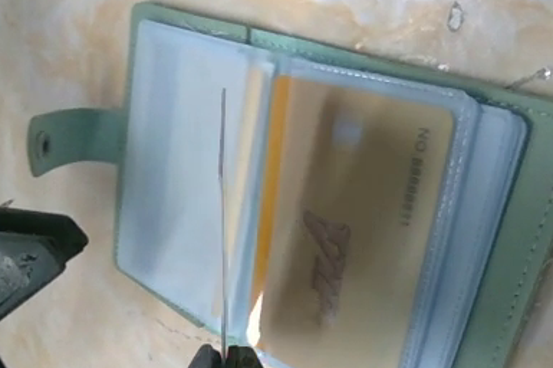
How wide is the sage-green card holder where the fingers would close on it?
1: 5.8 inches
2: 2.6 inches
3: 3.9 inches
3: 3.9 inches
